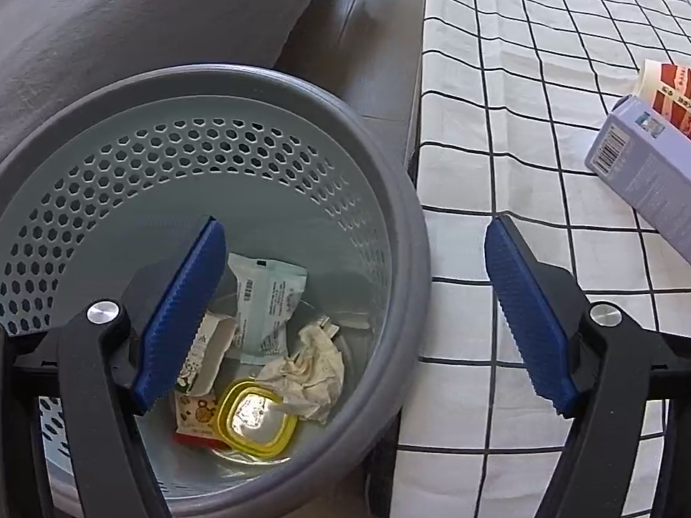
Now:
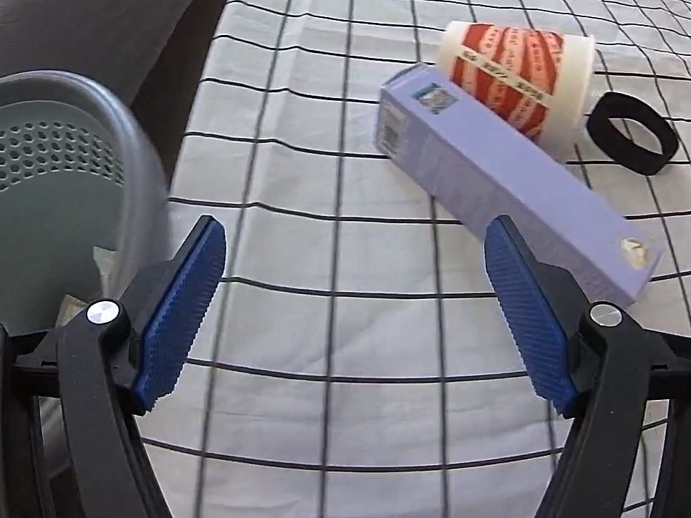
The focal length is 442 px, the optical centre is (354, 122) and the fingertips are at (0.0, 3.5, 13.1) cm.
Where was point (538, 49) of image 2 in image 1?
out of view
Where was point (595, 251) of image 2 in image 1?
out of view
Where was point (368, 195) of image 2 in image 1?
[588, 207]
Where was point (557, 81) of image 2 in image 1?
out of view
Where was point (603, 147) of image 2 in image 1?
out of view
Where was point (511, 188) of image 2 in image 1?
out of view
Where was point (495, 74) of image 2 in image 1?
[687, 107]
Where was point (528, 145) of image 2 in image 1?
out of view
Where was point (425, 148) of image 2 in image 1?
[643, 167]
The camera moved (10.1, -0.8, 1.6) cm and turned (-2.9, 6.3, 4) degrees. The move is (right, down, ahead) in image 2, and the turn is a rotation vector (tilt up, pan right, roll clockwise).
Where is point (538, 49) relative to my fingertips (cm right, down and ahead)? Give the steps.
Match in image 1: out of view, so can't triangulate
Estimated depth: about 20.1 cm
Right of the camera: about 9.0 cm
Down from the camera: about -3.6 cm
From the fingertips = (right, down, depth) - fingertips = (9.0, -3.6, 20.1) - (0.0, 3.5, 13.1) = (9.0, -7.1, 7.0) cm
Would the fingertips close on that exact spot? no
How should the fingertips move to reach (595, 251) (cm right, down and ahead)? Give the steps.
Match in image 1: out of view, so can't triangulate
Estimated depth: about 15.0 cm
Right of the camera: about 9.5 cm
Down from the camera: about 5.1 cm
From the fingertips = (right, down, depth) - fingertips = (9.5, 5.1, 15.0) - (0.0, 3.5, 13.1) = (9.5, 1.6, 1.9) cm
Would the fingertips close on that exact spot? no
